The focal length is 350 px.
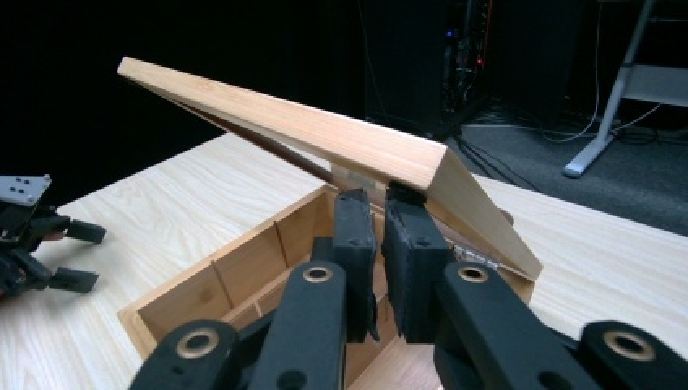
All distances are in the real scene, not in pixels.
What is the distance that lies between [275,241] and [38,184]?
0.27 meters

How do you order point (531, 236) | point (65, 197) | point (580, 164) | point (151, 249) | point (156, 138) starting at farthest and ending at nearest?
point (580, 164), point (156, 138), point (65, 197), point (151, 249), point (531, 236)

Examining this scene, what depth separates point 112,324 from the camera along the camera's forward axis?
1.188 ft

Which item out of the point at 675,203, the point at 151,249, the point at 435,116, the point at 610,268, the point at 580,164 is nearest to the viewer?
the point at 610,268

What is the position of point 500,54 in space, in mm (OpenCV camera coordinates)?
(943, -840, 2104)

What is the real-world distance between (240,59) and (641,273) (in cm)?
129.0

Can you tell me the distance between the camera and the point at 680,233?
1.27m

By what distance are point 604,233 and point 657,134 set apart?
2.04 metres

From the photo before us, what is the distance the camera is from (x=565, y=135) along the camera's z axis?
194.5cm

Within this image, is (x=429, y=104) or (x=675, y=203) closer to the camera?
(x=675, y=203)

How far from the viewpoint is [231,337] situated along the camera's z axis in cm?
5.8

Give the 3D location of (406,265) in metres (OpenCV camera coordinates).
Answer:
(0.013, 0.015, 0.074)

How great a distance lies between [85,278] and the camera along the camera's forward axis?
389 mm

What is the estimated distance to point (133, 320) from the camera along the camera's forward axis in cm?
26.7

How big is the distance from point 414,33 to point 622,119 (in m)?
1.28

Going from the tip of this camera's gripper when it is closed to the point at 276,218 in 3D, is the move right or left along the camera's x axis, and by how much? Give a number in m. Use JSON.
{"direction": "left", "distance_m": 0.075}

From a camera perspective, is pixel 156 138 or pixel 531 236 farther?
pixel 156 138

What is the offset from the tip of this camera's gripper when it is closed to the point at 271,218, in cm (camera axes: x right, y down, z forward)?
(-8.0, 1.7, 24.1)

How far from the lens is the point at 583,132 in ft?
6.36

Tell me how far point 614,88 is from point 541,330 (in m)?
2.09

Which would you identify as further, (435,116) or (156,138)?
(435,116)

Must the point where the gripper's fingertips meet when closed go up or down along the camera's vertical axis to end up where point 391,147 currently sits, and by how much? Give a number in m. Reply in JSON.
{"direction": "up", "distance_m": 0.019}

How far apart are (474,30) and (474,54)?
141 mm

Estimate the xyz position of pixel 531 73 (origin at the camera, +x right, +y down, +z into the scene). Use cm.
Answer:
(106.0, -68.0, 197.7)

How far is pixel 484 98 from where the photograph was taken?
2.26 metres

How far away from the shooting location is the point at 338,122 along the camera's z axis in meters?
0.10

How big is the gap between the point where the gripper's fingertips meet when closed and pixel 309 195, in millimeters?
268
